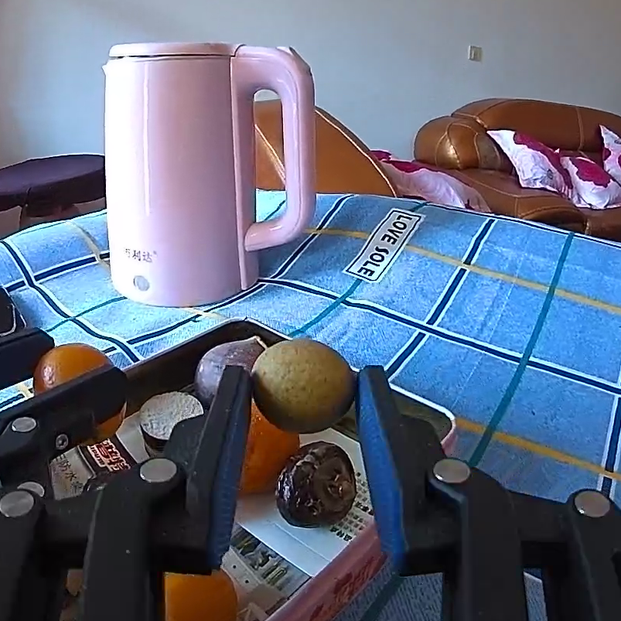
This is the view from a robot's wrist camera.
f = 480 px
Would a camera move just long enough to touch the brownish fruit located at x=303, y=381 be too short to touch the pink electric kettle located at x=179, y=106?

yes

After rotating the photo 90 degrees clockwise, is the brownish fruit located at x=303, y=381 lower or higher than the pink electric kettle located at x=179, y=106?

lower

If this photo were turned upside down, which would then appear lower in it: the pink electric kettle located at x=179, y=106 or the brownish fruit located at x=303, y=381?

the pink electric kettle

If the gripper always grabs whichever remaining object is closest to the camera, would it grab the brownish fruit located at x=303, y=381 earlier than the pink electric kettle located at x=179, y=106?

yes

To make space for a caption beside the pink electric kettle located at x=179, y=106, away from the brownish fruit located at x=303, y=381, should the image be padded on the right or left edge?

left

